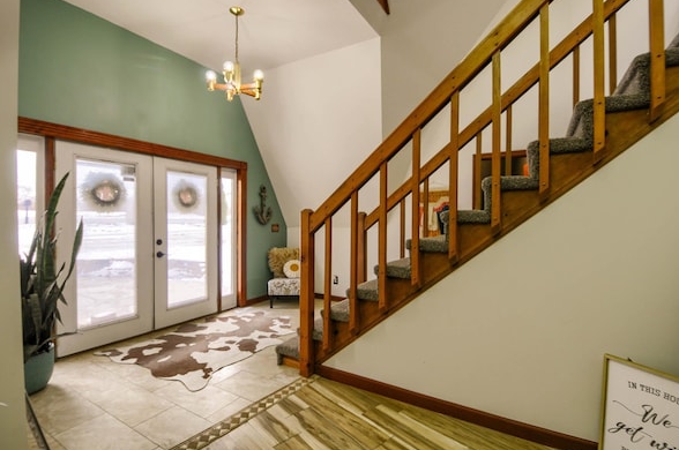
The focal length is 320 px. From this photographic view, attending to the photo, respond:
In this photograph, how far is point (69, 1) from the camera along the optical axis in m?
2.69

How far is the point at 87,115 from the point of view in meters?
2.87

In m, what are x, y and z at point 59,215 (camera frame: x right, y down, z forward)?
(-2.46, -0.09, 2.73)

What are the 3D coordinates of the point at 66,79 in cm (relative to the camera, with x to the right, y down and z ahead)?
(-240, -128, 272)

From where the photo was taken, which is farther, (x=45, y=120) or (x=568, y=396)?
(x=45, y=120)

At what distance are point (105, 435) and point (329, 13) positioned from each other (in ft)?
11.5

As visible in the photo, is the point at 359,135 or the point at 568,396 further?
the point at 359,135

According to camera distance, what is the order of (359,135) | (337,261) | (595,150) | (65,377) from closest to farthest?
1. (595,150)
2. (65,377)
3. (359,135)
4. (337,261)

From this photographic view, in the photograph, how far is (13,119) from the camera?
4.11ft

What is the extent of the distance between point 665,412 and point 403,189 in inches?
70.7

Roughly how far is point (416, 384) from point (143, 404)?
5.85 feet

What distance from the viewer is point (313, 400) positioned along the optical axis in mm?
2073

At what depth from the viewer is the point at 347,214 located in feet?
15.4

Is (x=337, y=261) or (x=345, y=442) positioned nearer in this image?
(x=345, y=442)

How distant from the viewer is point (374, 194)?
171 inches

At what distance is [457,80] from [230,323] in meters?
3.43

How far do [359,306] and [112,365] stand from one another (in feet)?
7.25

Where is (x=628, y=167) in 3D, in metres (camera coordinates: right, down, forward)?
(1.34, -0.27, 1.50)

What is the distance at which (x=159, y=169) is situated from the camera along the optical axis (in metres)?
3.48

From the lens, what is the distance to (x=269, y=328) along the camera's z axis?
3614 millimetres

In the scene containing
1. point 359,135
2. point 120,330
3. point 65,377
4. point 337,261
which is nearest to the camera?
point 65,377

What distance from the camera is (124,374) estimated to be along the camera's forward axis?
2502mm

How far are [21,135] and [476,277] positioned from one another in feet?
11.8
